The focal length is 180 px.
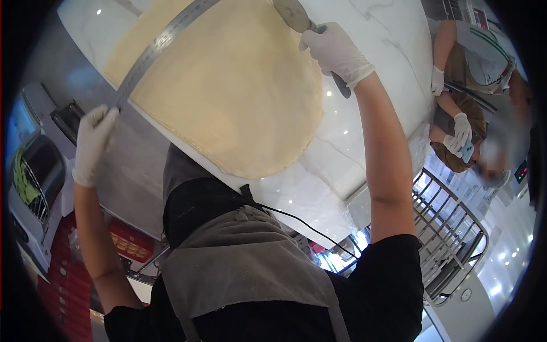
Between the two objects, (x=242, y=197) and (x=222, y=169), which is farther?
(x=242, y=197)

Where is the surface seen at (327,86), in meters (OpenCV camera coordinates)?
(0.119, -0.181, 0.349)

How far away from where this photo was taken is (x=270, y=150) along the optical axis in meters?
0.39

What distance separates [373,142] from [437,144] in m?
0.85

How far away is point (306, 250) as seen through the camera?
2.23 metres

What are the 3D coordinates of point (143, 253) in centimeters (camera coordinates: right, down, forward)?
(-148.7, 97.8, 139.6)

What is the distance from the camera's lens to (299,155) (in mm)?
426

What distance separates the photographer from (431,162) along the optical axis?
5.294 ft

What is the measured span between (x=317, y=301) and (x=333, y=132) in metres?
0.38

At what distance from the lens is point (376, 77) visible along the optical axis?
0.607ft

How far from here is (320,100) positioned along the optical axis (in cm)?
36.0

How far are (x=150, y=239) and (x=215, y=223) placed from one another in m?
1.79

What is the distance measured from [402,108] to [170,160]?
83.5cm

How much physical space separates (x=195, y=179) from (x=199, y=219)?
0.429 feet

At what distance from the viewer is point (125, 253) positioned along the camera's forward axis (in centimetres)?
124.3

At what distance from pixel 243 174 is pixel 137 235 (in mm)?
1752

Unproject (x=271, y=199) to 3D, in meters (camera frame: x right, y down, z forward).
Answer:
(-0.007, 0.092, 0.493)

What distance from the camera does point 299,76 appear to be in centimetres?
31.2

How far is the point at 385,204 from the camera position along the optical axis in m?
0.24
